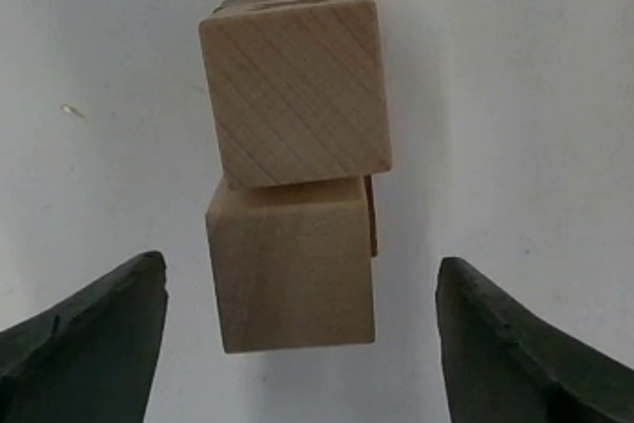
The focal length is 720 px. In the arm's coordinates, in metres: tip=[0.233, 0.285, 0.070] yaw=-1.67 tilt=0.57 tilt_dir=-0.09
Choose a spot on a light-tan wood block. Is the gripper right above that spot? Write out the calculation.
Light-tan wood block: pixel (292, 62)
Going straight down, the gripper lands at: (298, 270)
Error right in the picture ≈ 0.001 m
Error up in the picture ≈ 0.044 m
Picture right, in the arm's axes = (cos(yaw), sin(yaw)) = (cos(-1.67), sin(-1.67)) = (-0.099, -0.995)
Picture up, in the arm's axes = (-sin(yaw), cos(yaw)) = (0.995, -0.099)
Move = error right × picture right + error up × picture up = 0.001 × (-0.099, -0.995) + 0.044 × (0.995, -0.099) = (0.044, -0.005) m
Target = tip + move = (0.233, 0.285) + (0.044, -0.005) = (0.277, 0.280) m
Length of the move = √(0.044² + (-0.005)²) = 0.044 m
Lined up (within 0.02 m)? 0.044 ≥ 0.02, so no
